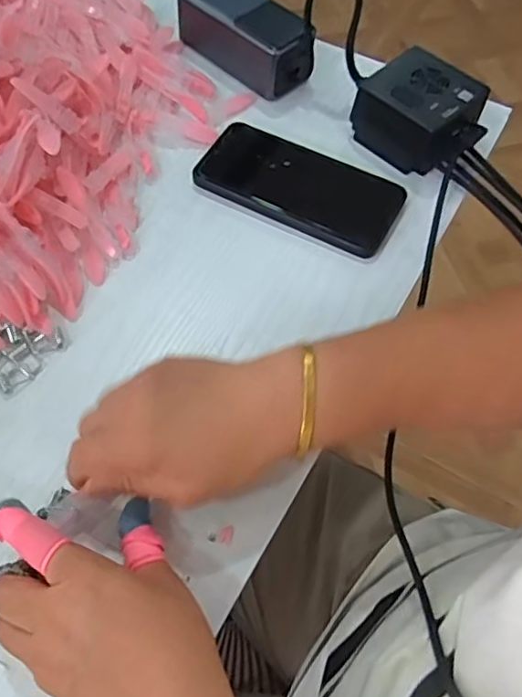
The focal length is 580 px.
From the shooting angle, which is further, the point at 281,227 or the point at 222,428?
the point at 281,227

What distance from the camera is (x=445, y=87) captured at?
48.5 centimetres

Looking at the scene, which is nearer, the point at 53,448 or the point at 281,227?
the point at 53,448

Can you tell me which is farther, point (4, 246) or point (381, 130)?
point (381, 130)

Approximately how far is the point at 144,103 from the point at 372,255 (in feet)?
0.802

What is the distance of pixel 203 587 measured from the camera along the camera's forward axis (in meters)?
0.325

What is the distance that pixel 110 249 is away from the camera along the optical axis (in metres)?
0.432

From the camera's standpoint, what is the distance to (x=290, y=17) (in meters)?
0.516

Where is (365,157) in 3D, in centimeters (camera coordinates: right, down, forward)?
(8.3, -15.9, 50.2)

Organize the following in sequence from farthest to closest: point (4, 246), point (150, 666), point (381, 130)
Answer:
point (381, 130), point (4, 246), point (150, 666)

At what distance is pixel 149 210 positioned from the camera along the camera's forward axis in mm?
458

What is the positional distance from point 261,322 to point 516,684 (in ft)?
0.833

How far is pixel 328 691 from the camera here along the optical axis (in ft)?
1.162

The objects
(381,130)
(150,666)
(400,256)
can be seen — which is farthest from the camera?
(381,130)

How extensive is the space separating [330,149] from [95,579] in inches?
14.97

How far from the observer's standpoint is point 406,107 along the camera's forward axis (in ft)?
1.546

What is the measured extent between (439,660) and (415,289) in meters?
0.245

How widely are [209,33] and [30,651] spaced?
513 millimetres

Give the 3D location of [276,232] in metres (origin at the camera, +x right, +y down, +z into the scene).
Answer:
(0.009, -0.090, 0.459)

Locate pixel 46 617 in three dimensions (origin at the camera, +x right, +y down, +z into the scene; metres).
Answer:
(-0.101, 0.125, 0.260)

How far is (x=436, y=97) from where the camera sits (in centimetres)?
48.0

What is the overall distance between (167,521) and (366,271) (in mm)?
235

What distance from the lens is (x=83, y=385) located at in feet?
1.257
